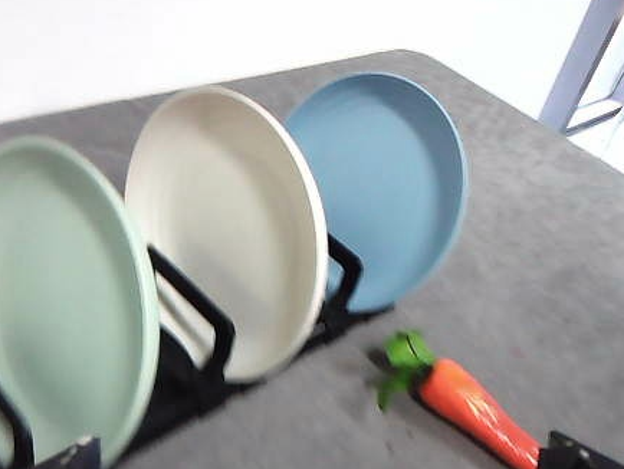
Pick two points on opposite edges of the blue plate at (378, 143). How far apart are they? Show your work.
True span ≈ 19.2 cm
Edge pixels: (353, 76), (424, 278)
Apparent span = sqrt((424 - 353)^2 + (278 - 76)^2) = 214 px
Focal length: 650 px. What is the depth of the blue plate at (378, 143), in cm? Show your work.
Distance from the camera = focal length * true span / apparent span = 650 * 19.2 / 214 = 58.3 cm
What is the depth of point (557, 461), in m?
0.13
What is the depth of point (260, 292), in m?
0.47
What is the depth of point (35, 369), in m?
0.43
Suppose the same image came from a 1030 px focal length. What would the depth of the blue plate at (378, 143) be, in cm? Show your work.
Distance from the camera = focal length * true span / apparent span = 1030 * 19.2 / 214 = 92.4 cm
